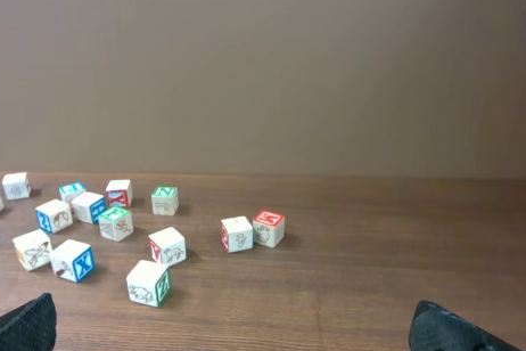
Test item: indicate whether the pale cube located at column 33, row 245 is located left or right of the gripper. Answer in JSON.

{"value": "left"}

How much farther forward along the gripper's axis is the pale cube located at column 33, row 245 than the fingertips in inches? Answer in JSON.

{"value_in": 10.1}

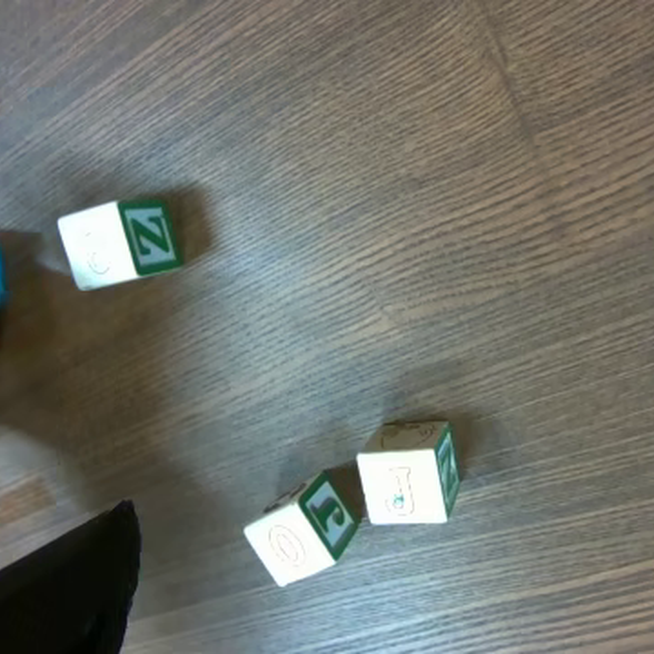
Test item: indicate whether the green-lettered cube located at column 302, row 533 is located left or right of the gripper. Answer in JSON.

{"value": "left"}

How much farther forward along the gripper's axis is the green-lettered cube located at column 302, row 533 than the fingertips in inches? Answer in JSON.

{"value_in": 4.1}

